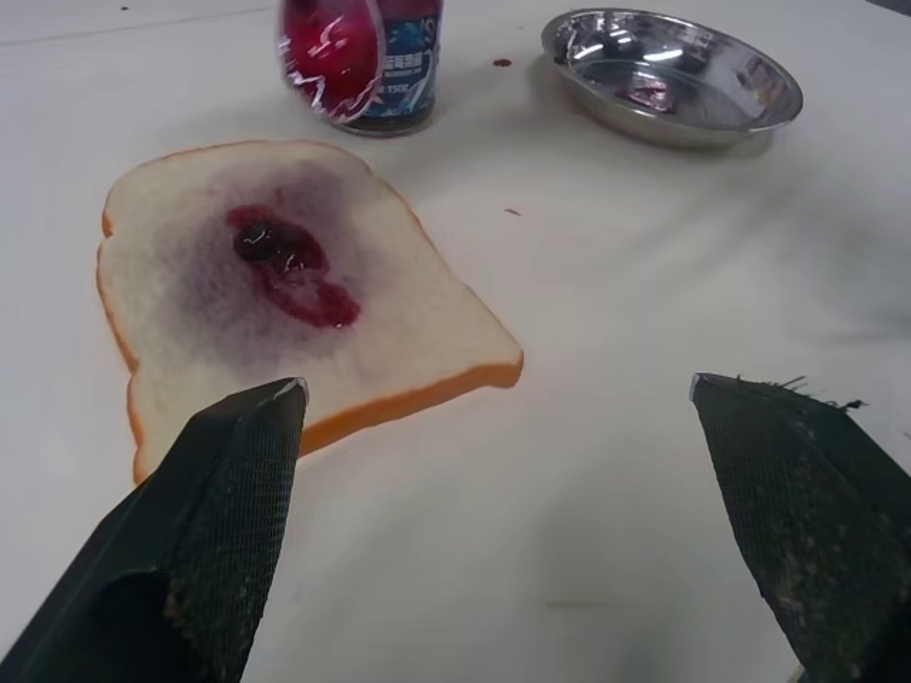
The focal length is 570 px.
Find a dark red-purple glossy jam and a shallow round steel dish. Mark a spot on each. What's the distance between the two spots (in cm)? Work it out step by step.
Dark red-purple glossy jam: pixel (288, 263), depth ≈ 18.3 cm
Shallow round steel dish: pixel (673, 73), depth ≈ 34.5 cm
Difference in the image plane ≈ 23.8 cm
Depth difference = 34.5 - 18.3 = 16.2 cm
Straight-line distance = √(difference in the image plane² + depth difference²) = √(23.8² + 16.2²) = 28.8 cm
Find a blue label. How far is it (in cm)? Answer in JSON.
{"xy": [407, 69], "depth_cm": 24.2}
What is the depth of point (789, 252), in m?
0.247
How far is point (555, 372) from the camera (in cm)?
18.5
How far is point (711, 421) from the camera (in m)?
0.097
